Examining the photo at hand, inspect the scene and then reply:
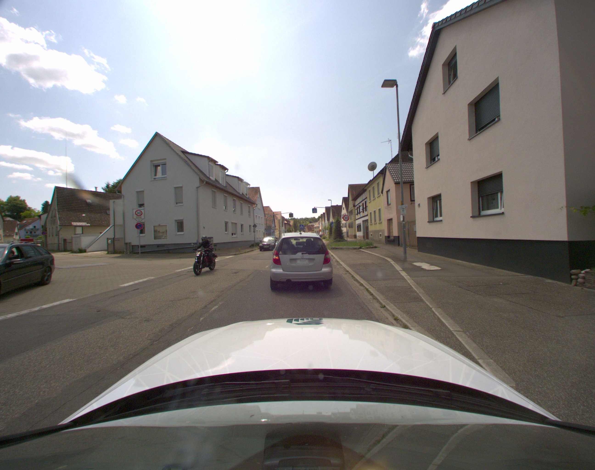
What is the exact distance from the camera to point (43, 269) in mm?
7189

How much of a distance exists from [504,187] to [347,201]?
168ft

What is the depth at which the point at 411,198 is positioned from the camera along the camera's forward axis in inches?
716

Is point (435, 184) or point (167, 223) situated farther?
point (167, 223)

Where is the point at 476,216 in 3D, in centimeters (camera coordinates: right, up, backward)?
(616, 61, -786)

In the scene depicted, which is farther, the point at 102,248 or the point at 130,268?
the point at 102,248

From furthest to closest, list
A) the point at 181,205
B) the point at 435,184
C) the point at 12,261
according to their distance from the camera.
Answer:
the point at 181,205
the point at 435,184
the point at 12,261

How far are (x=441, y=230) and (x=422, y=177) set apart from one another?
134 inches

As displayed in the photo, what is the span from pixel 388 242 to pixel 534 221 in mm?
15419

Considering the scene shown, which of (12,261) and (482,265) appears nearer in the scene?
(12,261)

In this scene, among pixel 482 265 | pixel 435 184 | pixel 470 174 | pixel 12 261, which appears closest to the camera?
pixel 12 261

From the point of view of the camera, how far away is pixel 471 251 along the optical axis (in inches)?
327

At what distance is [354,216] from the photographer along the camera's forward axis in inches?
1716

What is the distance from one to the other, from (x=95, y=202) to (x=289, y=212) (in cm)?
3240

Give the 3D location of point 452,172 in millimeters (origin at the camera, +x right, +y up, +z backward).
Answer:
(6277, 2511, -9292)

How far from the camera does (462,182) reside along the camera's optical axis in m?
8.58

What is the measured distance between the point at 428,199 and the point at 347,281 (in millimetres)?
7650

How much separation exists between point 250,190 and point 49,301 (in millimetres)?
35578

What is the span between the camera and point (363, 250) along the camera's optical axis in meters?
17.0

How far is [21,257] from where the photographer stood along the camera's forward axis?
21.5 ft

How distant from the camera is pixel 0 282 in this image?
532 centimetres

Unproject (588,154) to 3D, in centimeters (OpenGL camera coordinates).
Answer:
(637, 174, -495)

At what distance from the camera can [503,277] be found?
19.4ft
